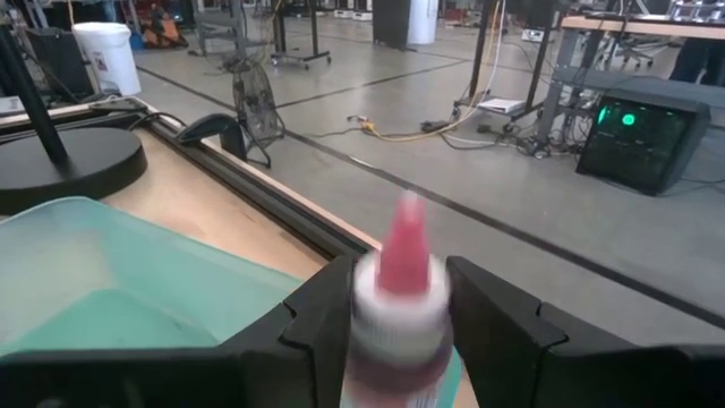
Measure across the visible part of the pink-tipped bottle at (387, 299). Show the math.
Real size ≈ 2.4 cm
Edge pixels: (352, 297), (447, 305)
Size in pixels = √((447 − 352)² + (305 − 297)²) = 95 px
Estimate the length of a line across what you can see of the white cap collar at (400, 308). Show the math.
Real size ≈ 2.3 cm
Edge pixels: (356, 306), (447, 311)
Size in pixels = √((447 − 356)² + (311 − 306)²) = 91 px
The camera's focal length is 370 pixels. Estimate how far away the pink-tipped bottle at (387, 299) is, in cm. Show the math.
Depth = focal length × real size / size in pixels = 370 × 2.4 / 95 = 9.3 cm
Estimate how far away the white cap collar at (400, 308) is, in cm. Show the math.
Depth = focal length × real size / size in pixels = 370 × 2.3 / 91 = 9.4 cm
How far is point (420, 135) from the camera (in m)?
2.791
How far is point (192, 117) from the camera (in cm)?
292.6
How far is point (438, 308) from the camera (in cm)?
9.1
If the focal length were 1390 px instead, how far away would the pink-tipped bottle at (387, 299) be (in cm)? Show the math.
Depth = focal length × real size / size in pixels = 1390 × 2.4 / 95 = 35.1 cm
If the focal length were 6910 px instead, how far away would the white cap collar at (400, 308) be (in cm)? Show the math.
Depth = focal length × real size / size in pixels = 6910 × 2.3 / 91 = 174.6 cm
